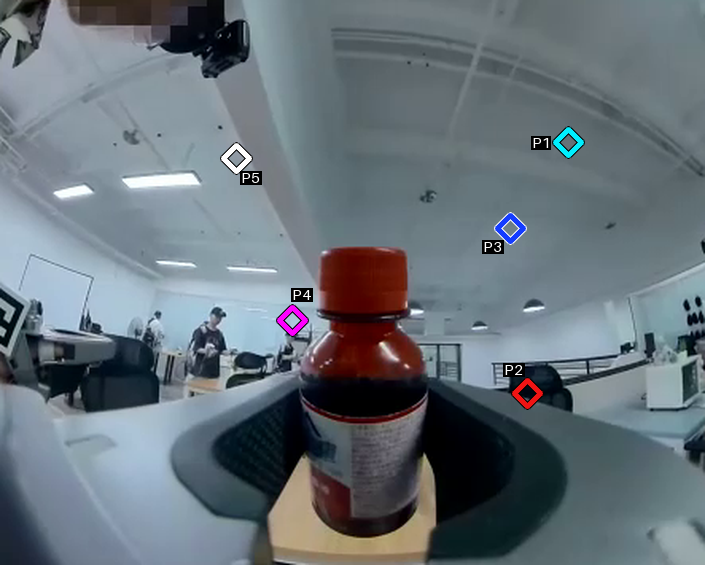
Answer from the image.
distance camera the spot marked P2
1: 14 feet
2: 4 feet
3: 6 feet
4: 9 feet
2: 4 feet
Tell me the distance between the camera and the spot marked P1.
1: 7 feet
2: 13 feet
1: 7 feet
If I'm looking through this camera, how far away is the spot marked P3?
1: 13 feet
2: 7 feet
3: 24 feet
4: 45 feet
1: 13 feet
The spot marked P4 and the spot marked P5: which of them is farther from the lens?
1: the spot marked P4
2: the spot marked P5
1: the spot marked P4
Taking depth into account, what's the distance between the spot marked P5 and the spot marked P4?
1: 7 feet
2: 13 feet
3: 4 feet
2: 13 feet
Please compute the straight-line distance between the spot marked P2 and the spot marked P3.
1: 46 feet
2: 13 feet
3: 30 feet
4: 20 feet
2: 13 feet
